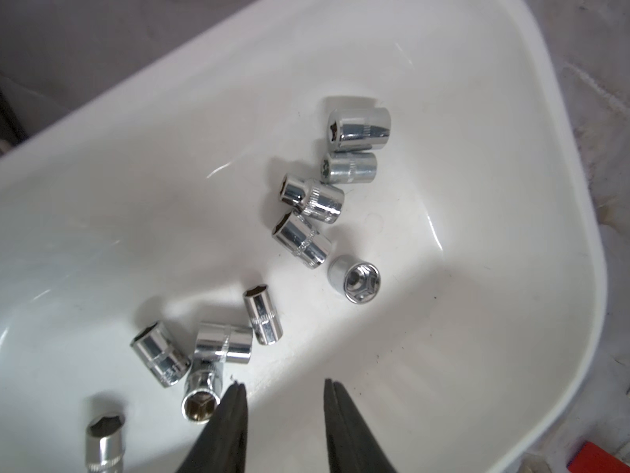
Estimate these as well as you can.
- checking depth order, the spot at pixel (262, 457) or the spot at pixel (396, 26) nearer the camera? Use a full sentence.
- In the depth comparison of the spot at pixel (262, 457) and the spot at pixel (396, 26), the closer one is the spot at pixel (396, 26).
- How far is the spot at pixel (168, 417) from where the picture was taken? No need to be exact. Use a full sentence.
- The distance from the camera to the spot at pixel (168, 417) is 12 centimeters.
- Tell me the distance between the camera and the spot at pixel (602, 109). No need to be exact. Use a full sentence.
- From the lens, the spot at pixel (602, 109) is about 18 centimeters away.
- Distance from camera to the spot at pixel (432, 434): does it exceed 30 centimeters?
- No
